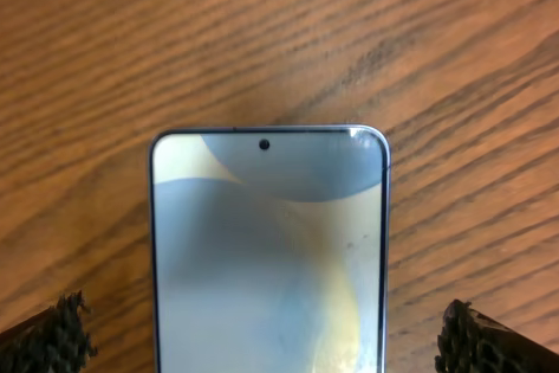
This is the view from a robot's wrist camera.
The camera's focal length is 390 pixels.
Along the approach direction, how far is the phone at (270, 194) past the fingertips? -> 34 millimetres
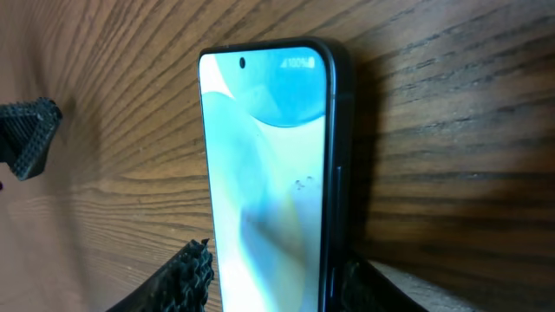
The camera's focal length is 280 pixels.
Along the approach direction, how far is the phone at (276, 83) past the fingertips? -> 12 millimetres
